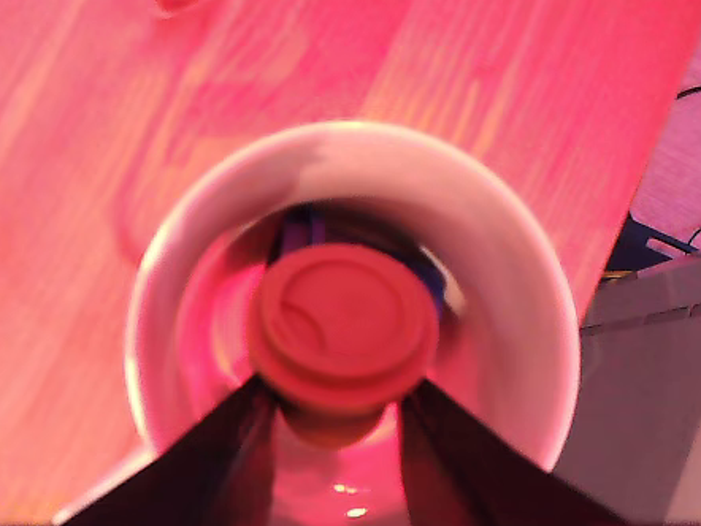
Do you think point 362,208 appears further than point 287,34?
No

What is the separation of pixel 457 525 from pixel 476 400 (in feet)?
0.242

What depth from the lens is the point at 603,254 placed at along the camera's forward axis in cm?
22.0

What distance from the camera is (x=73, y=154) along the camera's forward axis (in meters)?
0.204

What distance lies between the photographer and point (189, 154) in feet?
0.682

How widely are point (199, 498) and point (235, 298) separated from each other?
0.370 ft

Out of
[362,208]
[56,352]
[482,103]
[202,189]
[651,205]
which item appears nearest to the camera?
[202,189]

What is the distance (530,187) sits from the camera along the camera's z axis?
8.62 inches

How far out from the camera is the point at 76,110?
20.5cm

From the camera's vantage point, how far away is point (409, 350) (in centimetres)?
11.0

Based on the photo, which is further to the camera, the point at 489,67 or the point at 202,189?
the point at 489,67

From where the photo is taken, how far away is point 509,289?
146 millimetres

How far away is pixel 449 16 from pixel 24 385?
16.6 cm

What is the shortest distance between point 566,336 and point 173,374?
78 mm

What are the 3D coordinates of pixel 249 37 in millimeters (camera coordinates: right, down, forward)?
(-30, -69, 213)

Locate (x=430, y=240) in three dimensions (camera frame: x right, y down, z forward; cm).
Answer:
(1.8, -0.5, 16.5)

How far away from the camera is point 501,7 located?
22.3 cm
